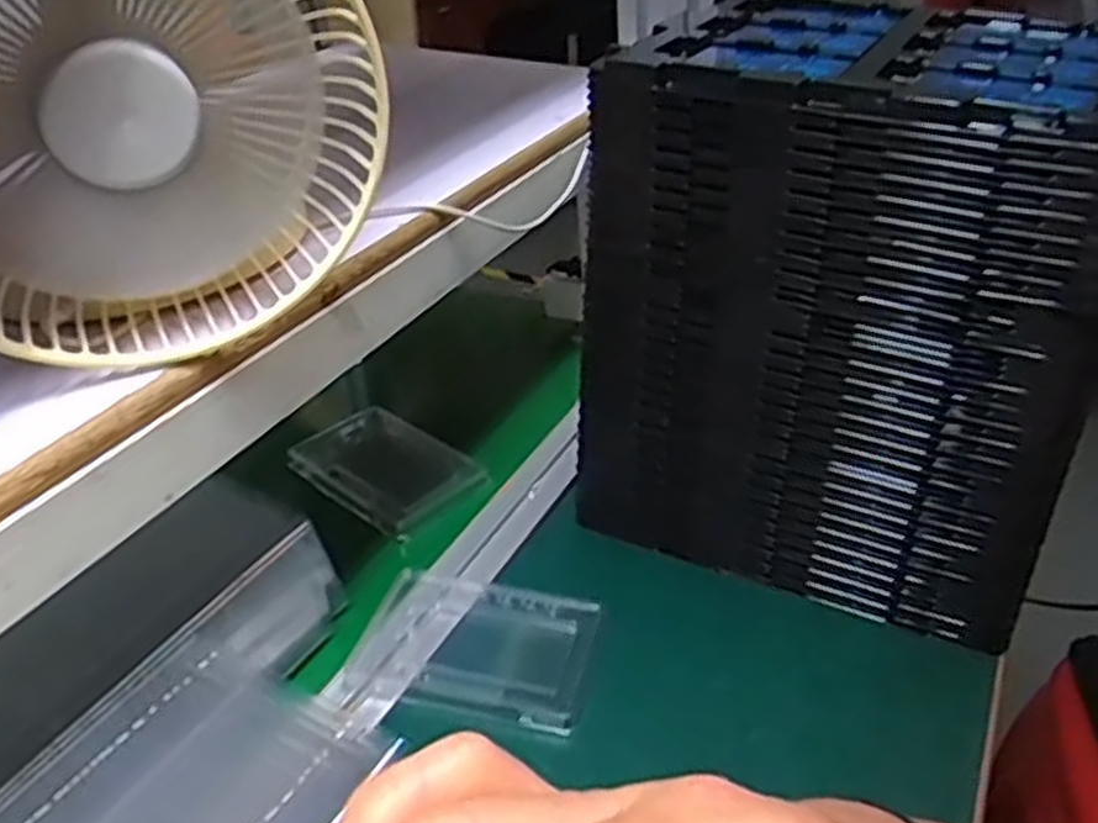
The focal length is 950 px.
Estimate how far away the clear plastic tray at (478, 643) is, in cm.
55.5
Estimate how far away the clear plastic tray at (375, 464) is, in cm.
69.0
